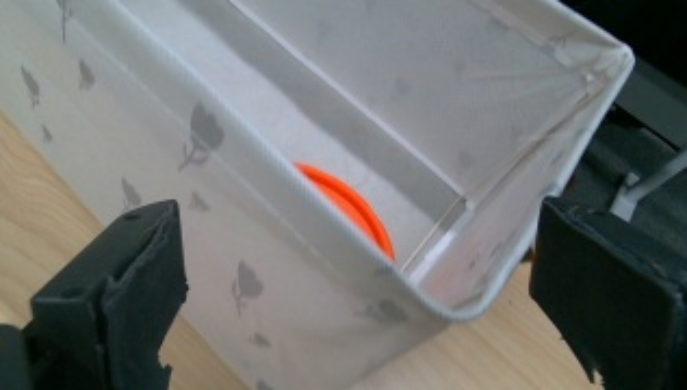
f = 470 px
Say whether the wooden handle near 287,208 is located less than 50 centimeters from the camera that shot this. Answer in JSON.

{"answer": null}

